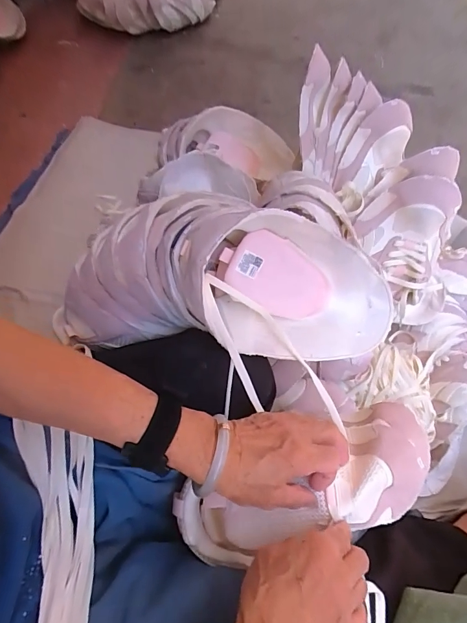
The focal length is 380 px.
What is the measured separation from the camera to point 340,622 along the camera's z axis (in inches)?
10.40

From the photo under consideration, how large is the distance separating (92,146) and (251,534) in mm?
1023

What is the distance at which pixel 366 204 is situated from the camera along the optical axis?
54.5 cm

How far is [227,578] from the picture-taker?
0.316m

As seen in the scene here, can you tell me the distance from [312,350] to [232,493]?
0.169 m

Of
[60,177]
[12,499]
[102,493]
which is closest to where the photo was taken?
[12,499]

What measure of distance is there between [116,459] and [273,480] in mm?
158

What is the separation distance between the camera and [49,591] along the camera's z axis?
0.300m

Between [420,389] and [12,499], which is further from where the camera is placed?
[420,389]

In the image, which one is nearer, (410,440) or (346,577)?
(346,577)

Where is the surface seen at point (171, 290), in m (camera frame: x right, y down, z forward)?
(-0.065, -0.022, 0.400)

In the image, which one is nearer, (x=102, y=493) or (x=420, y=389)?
(x=102, y=493)

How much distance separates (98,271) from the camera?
42.7 centimetres

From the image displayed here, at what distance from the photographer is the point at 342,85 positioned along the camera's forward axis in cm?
52.3

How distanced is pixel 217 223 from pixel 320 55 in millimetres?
333

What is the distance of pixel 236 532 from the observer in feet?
1.126

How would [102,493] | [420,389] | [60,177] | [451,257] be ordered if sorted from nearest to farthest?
1. [102,493]
2. [420,389]
3. [451,257]
4. [60,177]

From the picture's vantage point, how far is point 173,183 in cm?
62.8

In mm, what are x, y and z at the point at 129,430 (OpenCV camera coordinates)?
(-76, 88, 277)

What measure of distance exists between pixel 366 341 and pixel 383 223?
8.28 inches

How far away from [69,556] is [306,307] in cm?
32.2

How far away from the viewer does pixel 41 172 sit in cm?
104.8

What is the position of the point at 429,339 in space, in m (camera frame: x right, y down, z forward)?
(0.340, 0.049, 0.648)
